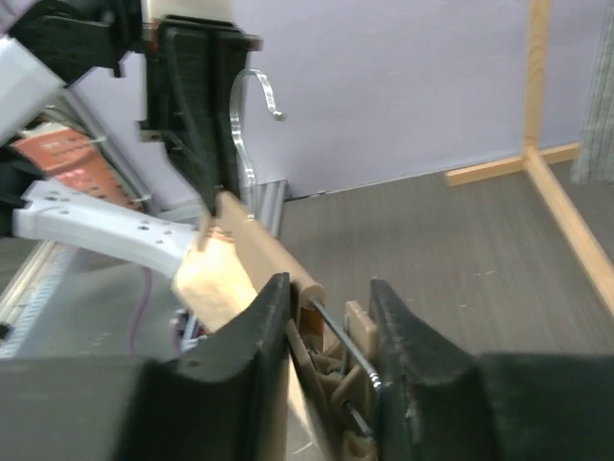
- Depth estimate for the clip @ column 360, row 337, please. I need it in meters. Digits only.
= 0.115
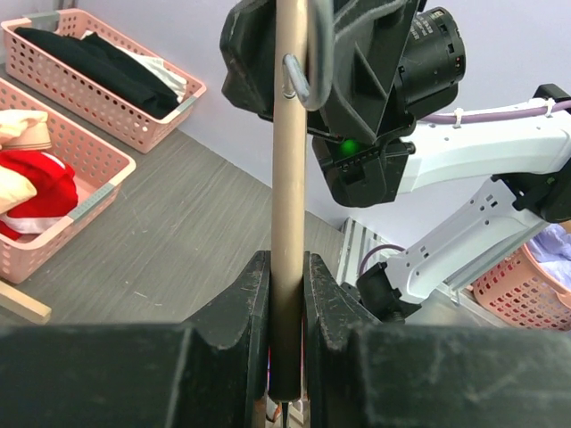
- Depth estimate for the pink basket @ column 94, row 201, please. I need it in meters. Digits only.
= 0.465
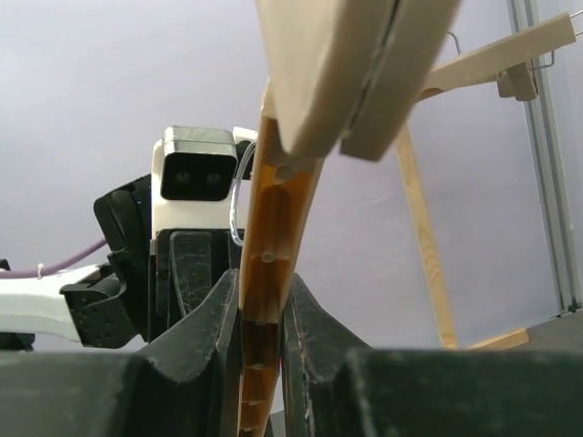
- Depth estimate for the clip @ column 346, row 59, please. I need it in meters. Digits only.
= 0.060
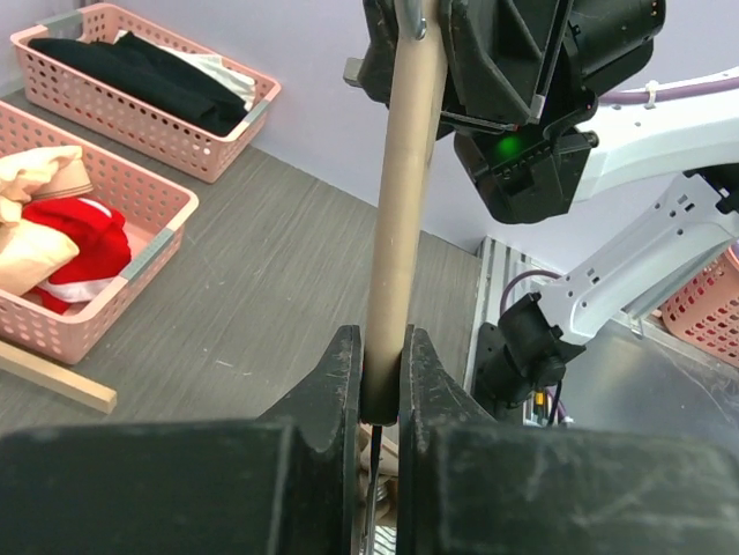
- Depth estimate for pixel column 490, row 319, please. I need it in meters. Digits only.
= 0.722
